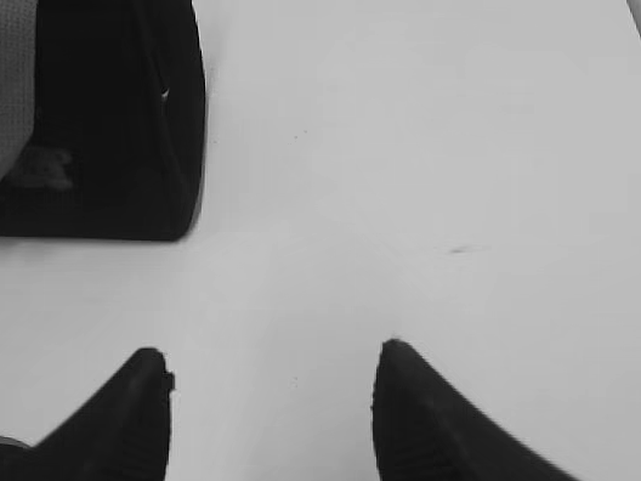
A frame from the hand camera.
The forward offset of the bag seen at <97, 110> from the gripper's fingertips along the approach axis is 8 inches.
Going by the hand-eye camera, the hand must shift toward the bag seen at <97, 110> up.
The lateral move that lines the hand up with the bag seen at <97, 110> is 3 inches to the left.
